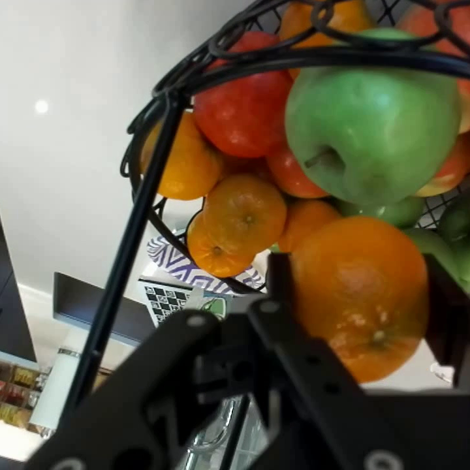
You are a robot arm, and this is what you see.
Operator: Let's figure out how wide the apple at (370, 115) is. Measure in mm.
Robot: Roughly 69mm.
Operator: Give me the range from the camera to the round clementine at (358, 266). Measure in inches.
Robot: It's roughly 5.8in from the lens.
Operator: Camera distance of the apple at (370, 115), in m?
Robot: Somewhere near 0.179m.
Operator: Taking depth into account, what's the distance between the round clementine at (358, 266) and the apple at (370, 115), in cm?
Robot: 6.4cm or so.
